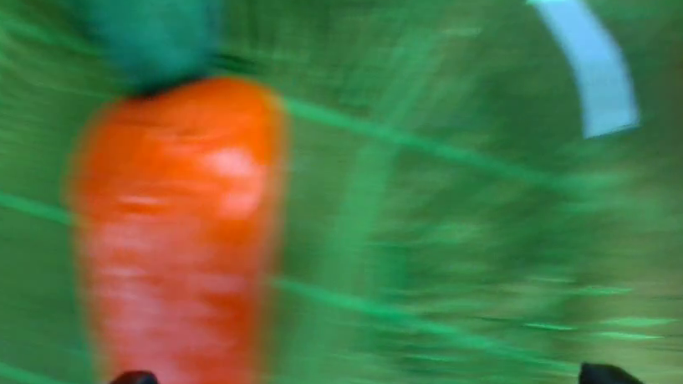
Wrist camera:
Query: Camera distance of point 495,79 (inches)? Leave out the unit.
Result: 7
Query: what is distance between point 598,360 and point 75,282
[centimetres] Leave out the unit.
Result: 12
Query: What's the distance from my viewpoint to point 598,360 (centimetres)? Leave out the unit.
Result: 17
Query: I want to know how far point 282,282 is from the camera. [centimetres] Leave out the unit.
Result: 18
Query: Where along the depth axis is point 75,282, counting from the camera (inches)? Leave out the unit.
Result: 7
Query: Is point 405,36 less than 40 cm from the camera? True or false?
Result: true
